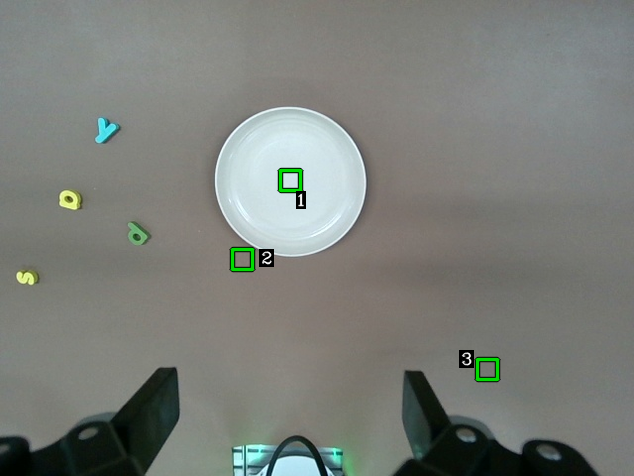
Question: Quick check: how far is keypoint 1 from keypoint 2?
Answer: 13.8 centimeters

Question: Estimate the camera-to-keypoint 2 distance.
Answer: 56.4 centimeters

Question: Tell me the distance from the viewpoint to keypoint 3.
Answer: 63.0 centimeters

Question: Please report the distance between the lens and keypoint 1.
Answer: 52.5 centimeters

